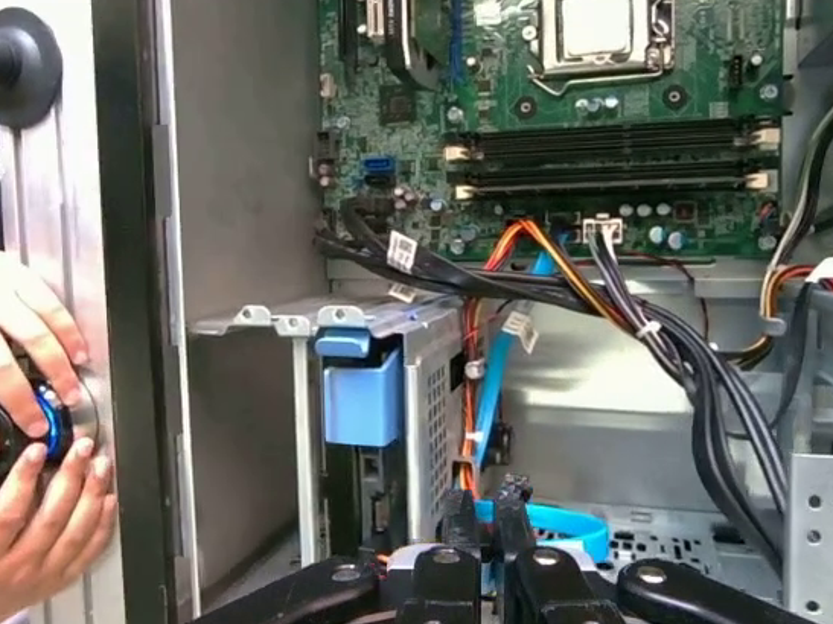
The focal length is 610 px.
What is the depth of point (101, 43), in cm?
20.1
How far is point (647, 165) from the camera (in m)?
0.299
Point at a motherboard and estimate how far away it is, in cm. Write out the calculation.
Location: (567, 66)
Edge pixels: (320, 82), (783, 82)
Size in the image = 783 − 320 = 463 px
True size ≈ 24.1 cm
Depth = focal length × true size / size in the image = 610 × 24.1 / 463 = 31.8 cm
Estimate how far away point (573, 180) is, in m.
0.307
